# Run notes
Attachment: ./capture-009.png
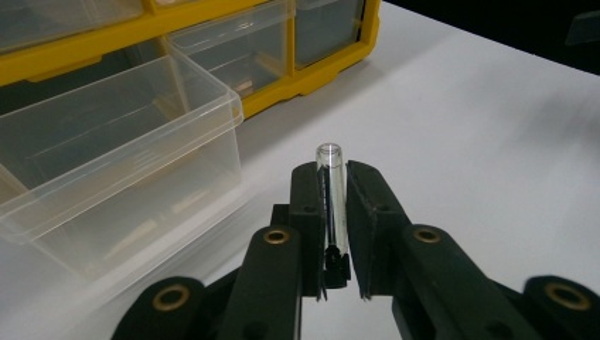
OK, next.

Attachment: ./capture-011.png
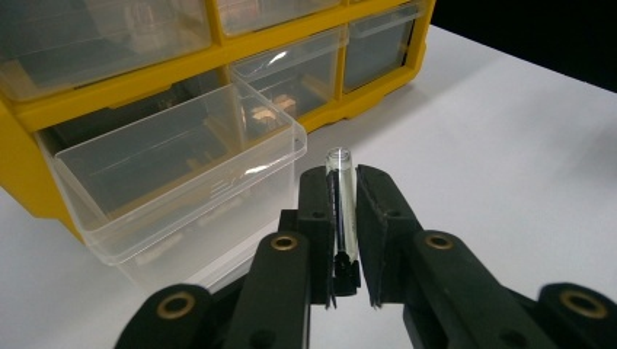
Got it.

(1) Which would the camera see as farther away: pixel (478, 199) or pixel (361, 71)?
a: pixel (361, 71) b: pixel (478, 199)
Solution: a: pixel (361, 71)
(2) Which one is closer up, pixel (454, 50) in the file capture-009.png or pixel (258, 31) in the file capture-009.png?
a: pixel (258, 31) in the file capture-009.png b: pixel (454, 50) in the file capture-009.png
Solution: a: pixel (258, 31) in the file capture-009.png
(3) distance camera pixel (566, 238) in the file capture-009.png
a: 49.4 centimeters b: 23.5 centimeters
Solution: b: 23.5 centimeters
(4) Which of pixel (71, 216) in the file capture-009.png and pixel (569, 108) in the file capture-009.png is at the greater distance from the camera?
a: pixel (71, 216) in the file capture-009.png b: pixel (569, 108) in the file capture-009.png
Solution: b: pixel (569, 108) in the file capture-009.png
